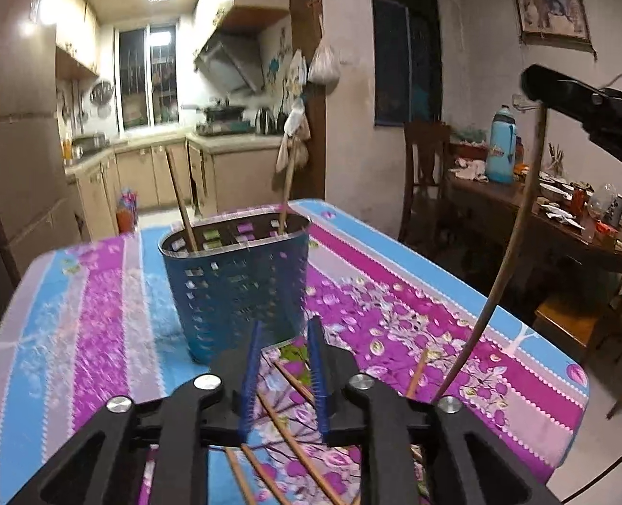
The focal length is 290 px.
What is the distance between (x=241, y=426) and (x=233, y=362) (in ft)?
0.092

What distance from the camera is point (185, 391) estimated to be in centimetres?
7.1

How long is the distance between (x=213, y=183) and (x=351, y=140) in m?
0.863

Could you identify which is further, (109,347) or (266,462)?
(109,347)

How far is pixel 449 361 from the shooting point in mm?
309

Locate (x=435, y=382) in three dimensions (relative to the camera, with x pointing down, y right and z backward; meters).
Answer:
(0.143, 0.141, -0.284)

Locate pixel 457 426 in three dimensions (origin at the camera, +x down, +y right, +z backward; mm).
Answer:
(43, 37, -57)

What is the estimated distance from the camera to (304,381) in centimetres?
28.8

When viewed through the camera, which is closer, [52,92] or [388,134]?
[52,92]

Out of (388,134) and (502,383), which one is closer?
(502,383)

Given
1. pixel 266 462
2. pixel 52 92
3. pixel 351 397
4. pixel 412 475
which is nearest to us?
pixel 412 475

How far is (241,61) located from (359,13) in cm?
102.0

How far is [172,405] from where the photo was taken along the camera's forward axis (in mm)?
65

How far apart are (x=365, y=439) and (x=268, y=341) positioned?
274 mm

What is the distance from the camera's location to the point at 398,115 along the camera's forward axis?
181.7 centimetres

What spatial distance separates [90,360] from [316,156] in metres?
1.520

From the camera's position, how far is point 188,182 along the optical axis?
9.311 ft

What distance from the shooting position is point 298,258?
29.0 centimetres

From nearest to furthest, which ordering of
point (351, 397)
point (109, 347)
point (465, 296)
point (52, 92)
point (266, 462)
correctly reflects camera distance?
point (351, 397) → point (266, 462) → point (109, 347) → point (465, 296) → point (52, 92)

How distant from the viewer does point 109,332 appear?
319mm

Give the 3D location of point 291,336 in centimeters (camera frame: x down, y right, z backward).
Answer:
(10.0, -2.2, -34.1)

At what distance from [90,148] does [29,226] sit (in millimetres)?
2149

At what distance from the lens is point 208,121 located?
212.1 cm
